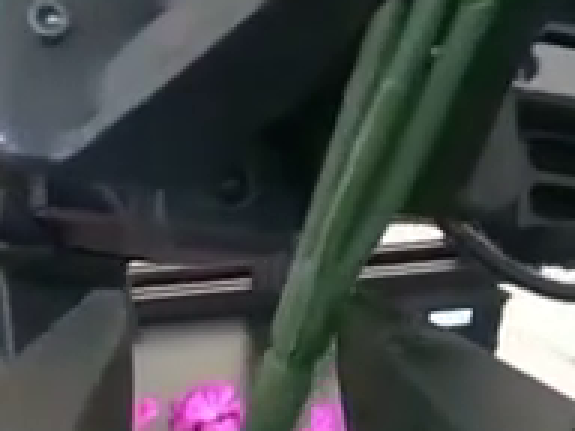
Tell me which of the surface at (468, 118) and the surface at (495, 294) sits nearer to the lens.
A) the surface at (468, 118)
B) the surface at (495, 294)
A
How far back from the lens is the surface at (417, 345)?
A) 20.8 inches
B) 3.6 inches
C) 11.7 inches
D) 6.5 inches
B
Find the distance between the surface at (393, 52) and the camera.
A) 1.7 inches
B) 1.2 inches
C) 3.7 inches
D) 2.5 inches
C
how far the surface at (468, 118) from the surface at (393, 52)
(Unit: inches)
0.5 inches.
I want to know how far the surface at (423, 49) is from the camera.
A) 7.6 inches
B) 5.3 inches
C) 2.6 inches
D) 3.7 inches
D
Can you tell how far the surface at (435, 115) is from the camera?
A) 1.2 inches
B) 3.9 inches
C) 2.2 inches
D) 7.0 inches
B
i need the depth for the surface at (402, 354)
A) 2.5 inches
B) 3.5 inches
B
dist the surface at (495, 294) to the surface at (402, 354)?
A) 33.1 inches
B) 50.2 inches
A
